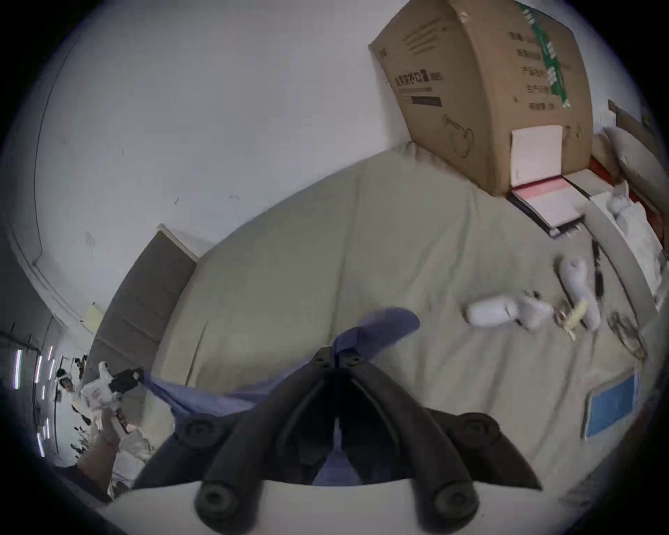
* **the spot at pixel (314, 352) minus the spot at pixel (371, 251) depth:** -9.5 centimetres
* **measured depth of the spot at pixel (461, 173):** 45.5 centimetres
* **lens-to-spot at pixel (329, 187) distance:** 77.9 centimetres
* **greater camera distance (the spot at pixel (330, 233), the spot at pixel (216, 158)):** the spot at pixel (216, 158)
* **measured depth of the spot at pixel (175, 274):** 97.6 centimetres
